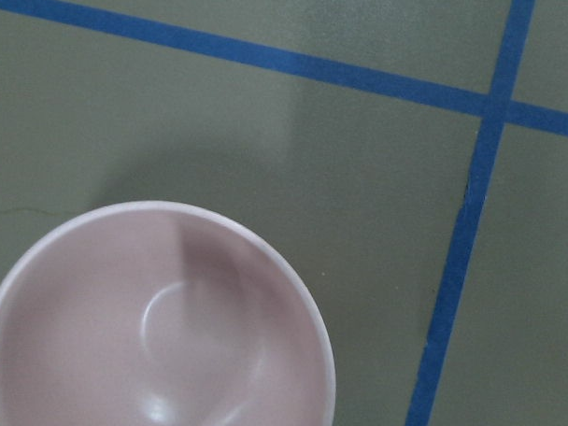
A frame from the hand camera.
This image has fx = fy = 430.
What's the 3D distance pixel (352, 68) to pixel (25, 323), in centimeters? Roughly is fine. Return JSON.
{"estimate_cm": 17}

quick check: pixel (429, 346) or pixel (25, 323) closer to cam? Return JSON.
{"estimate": "pixel (25, 323)"}

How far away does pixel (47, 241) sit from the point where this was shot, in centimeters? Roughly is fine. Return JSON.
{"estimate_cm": 15}

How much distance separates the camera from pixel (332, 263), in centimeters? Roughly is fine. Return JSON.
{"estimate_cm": 20}

